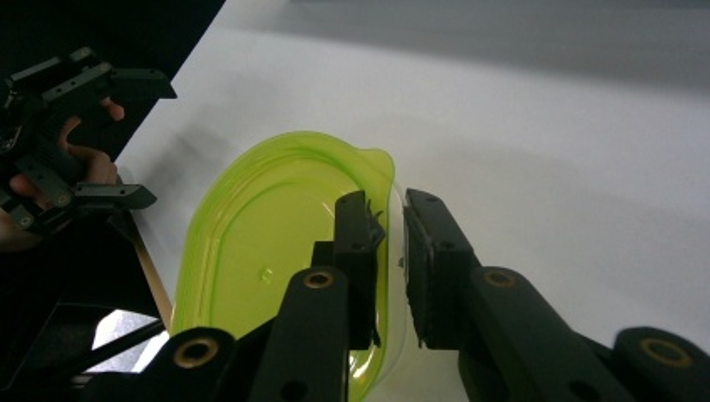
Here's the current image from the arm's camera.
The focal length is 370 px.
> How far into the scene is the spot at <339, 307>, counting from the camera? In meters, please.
0.064 meters
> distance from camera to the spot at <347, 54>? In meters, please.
0.251 meters
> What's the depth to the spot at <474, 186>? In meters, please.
0.160 meters
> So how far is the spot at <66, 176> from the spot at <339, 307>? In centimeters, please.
30.3 centimeters
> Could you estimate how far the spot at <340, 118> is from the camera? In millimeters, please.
230 millimeters
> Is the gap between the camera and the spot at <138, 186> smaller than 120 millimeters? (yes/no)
no
